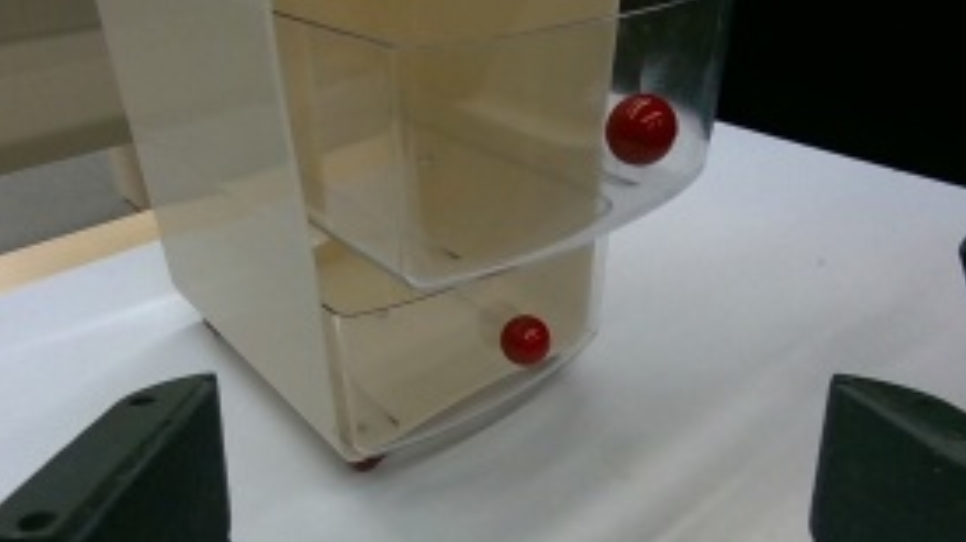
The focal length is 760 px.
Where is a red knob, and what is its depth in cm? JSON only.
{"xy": [642, 131], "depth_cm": 18.5}
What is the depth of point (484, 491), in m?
0.28
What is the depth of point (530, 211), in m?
0.19
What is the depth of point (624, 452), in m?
0.30
